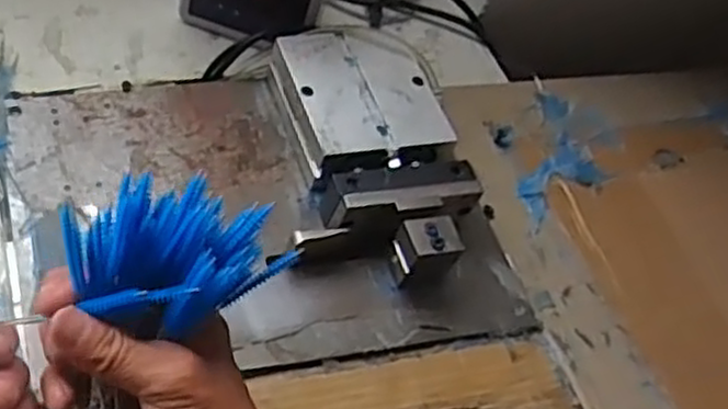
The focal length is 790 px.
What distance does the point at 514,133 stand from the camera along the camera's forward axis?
25.42 inches

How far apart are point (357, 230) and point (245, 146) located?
10.6cm

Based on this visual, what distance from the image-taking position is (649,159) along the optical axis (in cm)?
68.1

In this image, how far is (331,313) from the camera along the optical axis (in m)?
0.498

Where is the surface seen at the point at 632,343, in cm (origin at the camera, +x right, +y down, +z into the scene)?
(16.1, 8.8, 56.0)

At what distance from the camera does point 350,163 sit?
20.75 inches

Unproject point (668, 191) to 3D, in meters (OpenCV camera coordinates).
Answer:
(0.212, -0.010, 0.655)

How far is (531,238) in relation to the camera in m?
0.588

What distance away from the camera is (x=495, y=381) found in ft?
1.686

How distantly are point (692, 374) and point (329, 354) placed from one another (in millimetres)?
242

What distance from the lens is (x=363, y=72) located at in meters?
0.574

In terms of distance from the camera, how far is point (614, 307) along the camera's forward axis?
579mm

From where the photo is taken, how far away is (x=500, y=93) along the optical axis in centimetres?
65.7

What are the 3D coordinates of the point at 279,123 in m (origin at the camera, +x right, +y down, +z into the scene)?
(-0.064, -0.059, 0.577)
